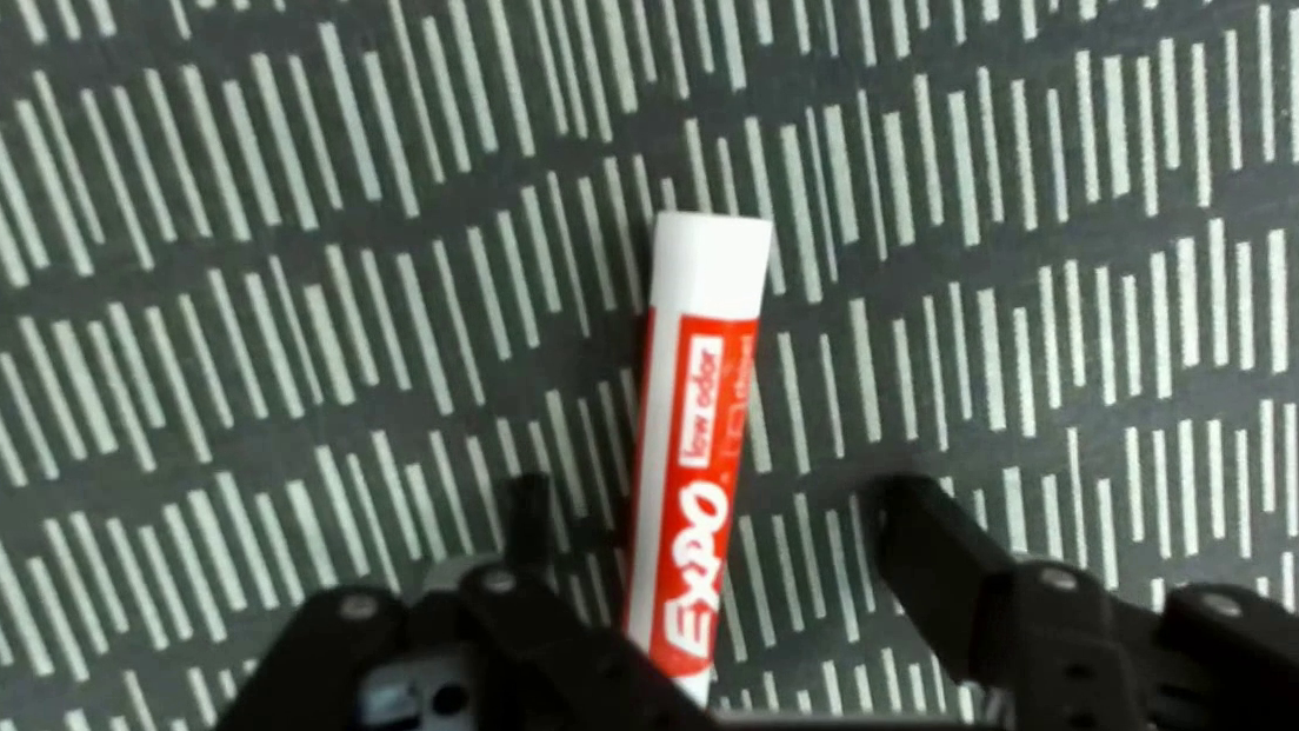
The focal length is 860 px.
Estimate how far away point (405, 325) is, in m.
0.147
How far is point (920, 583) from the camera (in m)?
0.151
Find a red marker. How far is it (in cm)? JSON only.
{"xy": [708, 245], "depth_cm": 13.3}
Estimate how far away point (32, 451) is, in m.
0.147
